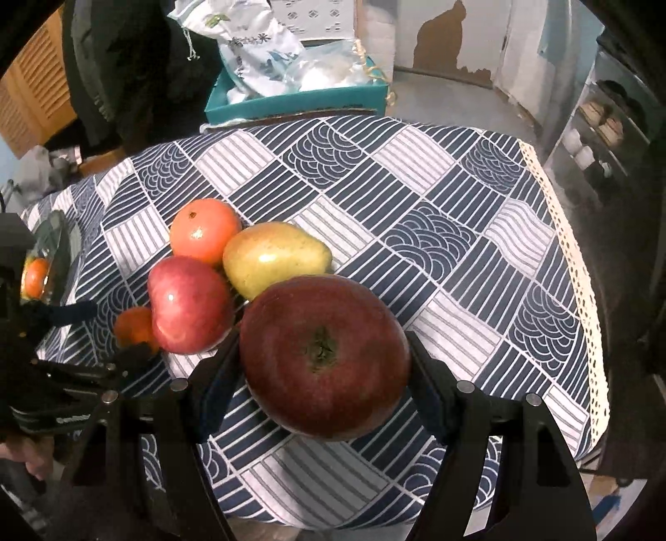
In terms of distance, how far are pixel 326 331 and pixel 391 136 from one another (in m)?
0.268

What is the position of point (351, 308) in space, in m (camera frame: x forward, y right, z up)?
(0.084, 0.010, -0.013)

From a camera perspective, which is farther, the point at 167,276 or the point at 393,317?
the point at 167,276

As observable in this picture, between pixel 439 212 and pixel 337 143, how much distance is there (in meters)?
0.137

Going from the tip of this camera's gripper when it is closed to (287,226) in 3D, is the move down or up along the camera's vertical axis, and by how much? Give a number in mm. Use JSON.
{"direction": "up", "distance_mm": 67}

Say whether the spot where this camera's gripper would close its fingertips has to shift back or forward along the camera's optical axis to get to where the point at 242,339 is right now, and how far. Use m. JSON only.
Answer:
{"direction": "back", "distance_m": 0.037}

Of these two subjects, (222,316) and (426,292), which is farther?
(426,292)

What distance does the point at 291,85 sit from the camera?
0.412 m

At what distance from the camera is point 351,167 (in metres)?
0.264

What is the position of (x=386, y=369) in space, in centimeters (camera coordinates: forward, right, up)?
(7.7, 2.1, -3.2)

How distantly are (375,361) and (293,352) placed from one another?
26 millimetres

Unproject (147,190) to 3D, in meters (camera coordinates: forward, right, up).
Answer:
(0.268, -0.228, 0.103)

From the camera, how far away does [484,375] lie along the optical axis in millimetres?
163

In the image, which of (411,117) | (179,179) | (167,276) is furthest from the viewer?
(411,117)

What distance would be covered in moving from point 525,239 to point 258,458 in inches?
12.10

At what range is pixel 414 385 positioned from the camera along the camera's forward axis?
0.087m

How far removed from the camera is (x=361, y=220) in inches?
9.51

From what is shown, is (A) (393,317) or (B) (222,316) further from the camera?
(B) (222,316)

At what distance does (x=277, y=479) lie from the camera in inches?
4.99

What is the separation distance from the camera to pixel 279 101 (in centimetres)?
38.5

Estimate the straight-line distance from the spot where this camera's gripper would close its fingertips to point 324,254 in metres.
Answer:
0.064

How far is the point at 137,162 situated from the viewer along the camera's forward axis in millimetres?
280

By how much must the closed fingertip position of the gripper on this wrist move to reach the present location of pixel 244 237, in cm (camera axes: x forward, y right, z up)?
(4.4, -5.5, 5.9)

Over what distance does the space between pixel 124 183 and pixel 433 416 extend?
39.9 centimetres

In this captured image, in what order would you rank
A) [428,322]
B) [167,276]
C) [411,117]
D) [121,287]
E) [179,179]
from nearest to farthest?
[167,276] → [428,322] → [121,287] → [179,179] → [411,117]

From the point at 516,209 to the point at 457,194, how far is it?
71 millimetres

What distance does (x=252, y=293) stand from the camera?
0.168m
